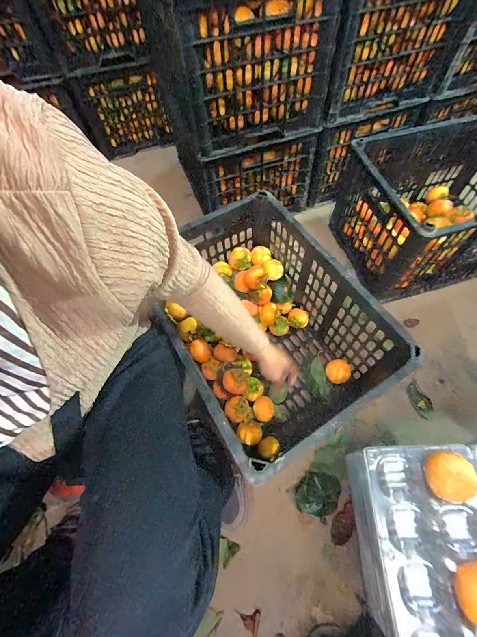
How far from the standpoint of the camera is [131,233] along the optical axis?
0.23 meters

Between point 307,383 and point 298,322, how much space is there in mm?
154

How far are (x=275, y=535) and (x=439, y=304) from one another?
2.451ft

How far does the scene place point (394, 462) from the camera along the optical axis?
0.43 metres

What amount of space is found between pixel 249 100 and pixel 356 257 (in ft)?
1.65

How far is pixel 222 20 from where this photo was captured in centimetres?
53.0

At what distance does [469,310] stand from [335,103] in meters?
0.70

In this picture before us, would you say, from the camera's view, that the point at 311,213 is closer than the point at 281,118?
No

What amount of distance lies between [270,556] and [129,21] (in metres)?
1.45

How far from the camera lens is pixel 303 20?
568mm

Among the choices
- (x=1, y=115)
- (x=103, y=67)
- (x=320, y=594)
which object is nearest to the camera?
(x=1, y=115)

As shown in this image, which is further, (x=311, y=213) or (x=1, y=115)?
(x=311, y=213)

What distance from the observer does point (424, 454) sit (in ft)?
1.30

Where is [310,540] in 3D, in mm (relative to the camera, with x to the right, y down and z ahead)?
(150, 455, 588)

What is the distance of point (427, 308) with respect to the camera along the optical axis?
81.2 centimetres

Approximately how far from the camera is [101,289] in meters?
0.21

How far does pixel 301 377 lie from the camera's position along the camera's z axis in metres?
0.72

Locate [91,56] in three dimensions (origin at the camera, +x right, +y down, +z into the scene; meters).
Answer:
(-0.457, -0.821, 0.926)

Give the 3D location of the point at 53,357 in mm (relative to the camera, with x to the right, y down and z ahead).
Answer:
(-147, 31, 241)

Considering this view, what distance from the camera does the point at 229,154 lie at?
75.7cm

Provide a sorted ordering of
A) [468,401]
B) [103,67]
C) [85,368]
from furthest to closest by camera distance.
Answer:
[103,67]
[468,401]
[85,368]

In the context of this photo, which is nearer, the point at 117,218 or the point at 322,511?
the point at 117,218

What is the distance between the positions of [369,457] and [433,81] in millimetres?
1004
